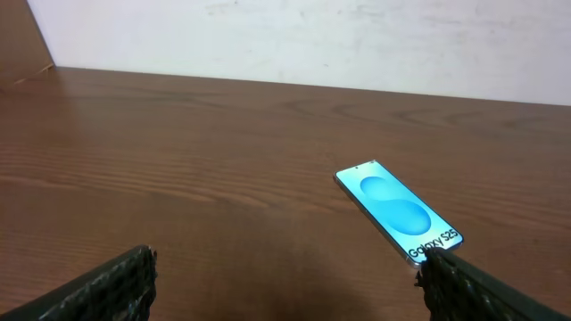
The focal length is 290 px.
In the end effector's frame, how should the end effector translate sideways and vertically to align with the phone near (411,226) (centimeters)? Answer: right: 13.0 centimeters and down: 12.3 centimeters
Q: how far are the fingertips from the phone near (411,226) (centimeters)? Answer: 24.8 centimeters
